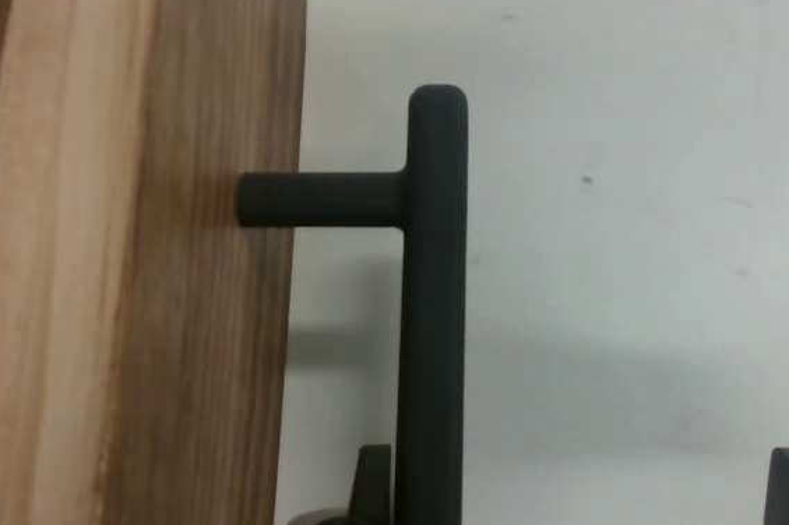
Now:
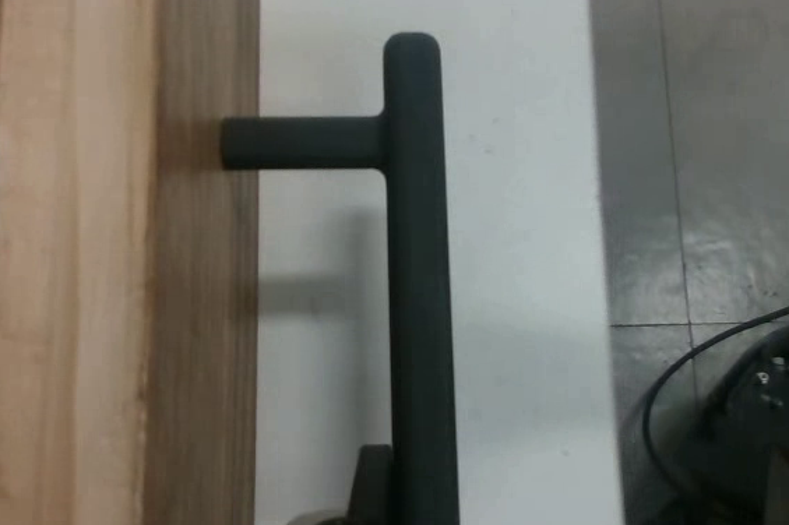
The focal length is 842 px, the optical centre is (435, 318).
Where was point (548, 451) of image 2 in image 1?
out of view
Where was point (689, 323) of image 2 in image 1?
out of view
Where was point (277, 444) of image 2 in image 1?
out of view
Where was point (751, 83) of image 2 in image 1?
out of view
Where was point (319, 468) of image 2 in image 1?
out of view
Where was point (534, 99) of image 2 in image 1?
out of view
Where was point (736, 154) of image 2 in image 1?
out of view
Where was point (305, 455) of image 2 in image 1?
out of view
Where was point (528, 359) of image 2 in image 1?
out of view
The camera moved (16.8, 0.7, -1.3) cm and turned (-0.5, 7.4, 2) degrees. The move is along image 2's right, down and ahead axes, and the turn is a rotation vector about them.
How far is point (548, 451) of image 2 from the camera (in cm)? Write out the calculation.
Same point in image 1: out of view, so can't triangulate
Estimated depth ≈ 26.9 cm
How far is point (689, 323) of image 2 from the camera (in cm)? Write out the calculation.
Same point in image 1: out of view, so can't triangulate
Estimated depth ≈ 86.8 cm
